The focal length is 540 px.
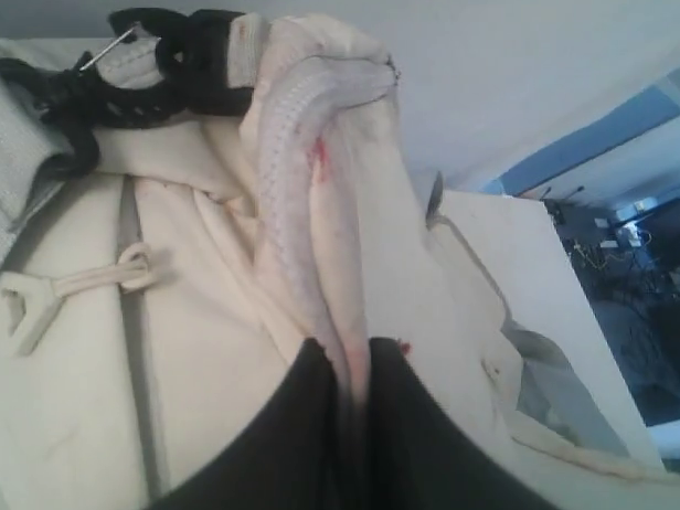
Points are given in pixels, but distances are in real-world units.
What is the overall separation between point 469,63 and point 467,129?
0.114m

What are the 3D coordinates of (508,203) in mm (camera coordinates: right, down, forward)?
(206, -63, 662)

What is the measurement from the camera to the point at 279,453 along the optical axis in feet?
0.243

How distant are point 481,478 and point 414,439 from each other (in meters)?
0.011

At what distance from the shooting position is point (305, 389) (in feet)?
0.301

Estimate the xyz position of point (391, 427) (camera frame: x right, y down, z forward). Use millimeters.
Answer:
(8, 26, 83)

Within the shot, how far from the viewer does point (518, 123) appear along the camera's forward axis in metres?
0.539

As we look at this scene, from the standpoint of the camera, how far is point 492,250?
0.578 metres

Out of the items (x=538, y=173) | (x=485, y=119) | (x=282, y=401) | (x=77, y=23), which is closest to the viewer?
(x=282, y=401)

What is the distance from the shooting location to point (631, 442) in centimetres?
60.0

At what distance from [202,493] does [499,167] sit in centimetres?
63.2

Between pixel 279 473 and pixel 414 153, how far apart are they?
50.0 centimetres

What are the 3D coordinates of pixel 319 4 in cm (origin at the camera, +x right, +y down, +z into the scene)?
(-1.2, -14.9, 31.8)

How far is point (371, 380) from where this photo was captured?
0.097 meters

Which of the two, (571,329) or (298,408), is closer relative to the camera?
(298,408)

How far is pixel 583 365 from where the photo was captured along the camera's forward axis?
0.602 meters

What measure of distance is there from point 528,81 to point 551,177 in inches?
84.46

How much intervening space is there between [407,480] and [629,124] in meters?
2.467

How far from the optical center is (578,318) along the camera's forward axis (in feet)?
2.144

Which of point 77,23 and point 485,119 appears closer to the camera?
point 77,23

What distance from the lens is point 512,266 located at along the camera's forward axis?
0.592m

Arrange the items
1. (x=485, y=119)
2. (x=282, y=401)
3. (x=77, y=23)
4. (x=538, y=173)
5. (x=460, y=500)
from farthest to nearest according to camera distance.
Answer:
(x=538, y=173), (x=485, y=119), (x=77, y=23), (x=282, y=401), (x=460, y=500)

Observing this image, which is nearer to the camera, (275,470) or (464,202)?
(275,470)
